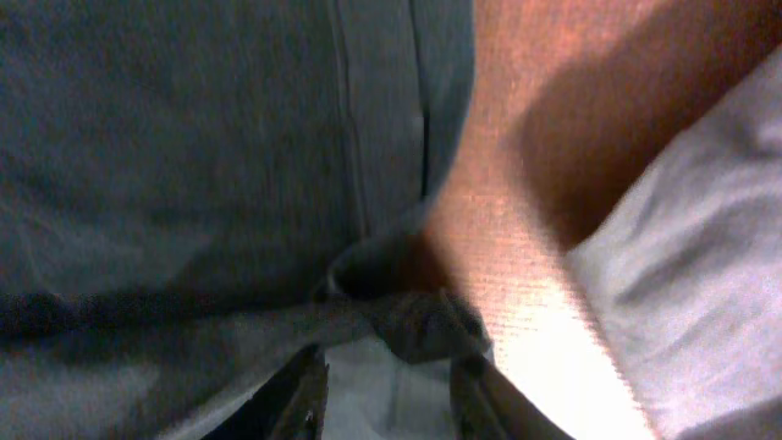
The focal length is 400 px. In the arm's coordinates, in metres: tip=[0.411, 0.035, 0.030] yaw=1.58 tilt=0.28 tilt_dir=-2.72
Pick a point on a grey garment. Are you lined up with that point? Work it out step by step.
Grey garment: at (677, 267)
Spot straight below the gripper: (399, 313)
Offset right in the image ≈ 0.065 m
Offset up in the image ≈ 0.024 m
Image right, in the arm's axes = (cos(yaw), sin(yaw)) = (cos(1.58), sin(1.58)) = (-0.009, 1.000)
Image up, in the arm's axes = (-sin(yaw), cos(yaw)) = (-1.000, -0.009)
Move = offset right * image right + offset up * image up = 0.065 * (-0.009, 1.000) + 0.024 * (-1.000, -0.009) = (-0.025, 0.065) m
Goal = tip + move = (0.411, 0.035) + (-0.025, 0.065) = (0.386, 0.100) m
Distance to move = sqrt((-0.025)^2 + 0.065^2) = 0.070 m
Lined up (within 0.02 m)? 0.070 >= 0.02, so no
